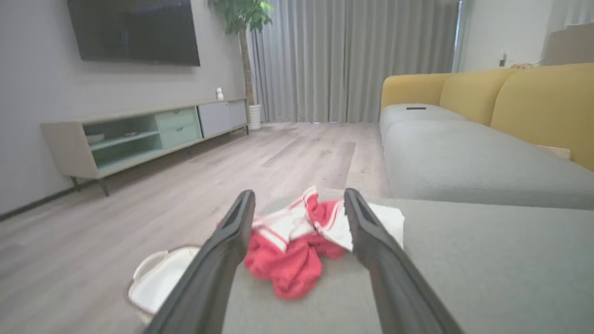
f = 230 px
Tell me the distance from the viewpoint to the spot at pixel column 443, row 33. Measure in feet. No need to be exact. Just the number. 10
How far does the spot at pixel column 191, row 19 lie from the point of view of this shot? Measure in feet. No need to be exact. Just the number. 8
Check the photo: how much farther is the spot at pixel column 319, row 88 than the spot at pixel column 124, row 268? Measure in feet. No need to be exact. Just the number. 10
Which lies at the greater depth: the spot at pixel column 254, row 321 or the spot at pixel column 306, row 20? spot at pixel column 306, row 20
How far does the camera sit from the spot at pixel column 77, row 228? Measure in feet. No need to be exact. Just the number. 4
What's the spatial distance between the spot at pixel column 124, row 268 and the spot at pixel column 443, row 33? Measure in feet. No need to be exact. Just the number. 14
